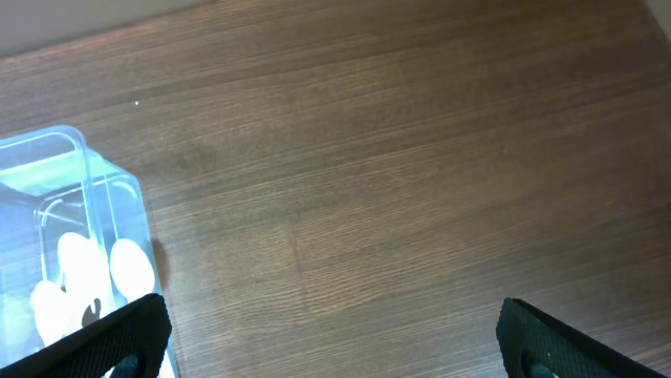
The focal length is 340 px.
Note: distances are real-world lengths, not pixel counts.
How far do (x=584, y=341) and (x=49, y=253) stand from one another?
0.438 meters

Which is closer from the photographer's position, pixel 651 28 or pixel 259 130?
pixel 259 130

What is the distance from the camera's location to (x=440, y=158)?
1.197 ft

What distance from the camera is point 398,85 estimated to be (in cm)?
38.6

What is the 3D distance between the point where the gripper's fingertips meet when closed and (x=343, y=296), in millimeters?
248

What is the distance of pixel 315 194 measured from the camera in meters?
0.357

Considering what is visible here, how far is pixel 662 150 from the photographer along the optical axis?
365 mm

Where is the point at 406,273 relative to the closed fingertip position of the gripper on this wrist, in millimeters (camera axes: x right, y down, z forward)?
(74, 50, 242)

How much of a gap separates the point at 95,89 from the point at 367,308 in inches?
15.23

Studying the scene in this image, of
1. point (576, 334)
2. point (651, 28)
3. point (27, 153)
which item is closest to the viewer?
point (576, 334)

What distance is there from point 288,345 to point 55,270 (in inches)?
9.77

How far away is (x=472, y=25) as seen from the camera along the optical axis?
0.404 meters

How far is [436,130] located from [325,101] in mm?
127

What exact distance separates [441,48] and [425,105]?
77mm

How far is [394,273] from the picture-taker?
337 millimetres

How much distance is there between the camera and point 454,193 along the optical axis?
35.6 cm

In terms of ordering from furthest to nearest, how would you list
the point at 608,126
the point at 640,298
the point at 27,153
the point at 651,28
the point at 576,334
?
the point at 651,28 → the point at 608,126 → the point at 640,298 → the point at 27,153 → the point at 576,334

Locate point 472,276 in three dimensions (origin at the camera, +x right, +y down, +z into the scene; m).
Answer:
(0.139, 0.088, 0.336)

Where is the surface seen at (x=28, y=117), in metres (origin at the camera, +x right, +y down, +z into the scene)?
(-0.342, -0.080, 0.380)

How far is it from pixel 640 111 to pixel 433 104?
0.756ft

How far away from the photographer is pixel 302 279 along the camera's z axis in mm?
337

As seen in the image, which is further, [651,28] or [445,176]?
[651,28]

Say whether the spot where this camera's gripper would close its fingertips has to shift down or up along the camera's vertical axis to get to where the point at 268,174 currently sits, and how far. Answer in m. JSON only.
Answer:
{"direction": "up", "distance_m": 0.049}

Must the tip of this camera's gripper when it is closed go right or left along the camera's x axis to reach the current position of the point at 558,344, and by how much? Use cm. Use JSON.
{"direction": "right", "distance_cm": 4.7}

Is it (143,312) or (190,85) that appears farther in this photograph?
(190,85)

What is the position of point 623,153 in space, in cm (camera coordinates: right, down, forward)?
(31.5, -3.7, 36.5)

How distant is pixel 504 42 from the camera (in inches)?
15.67
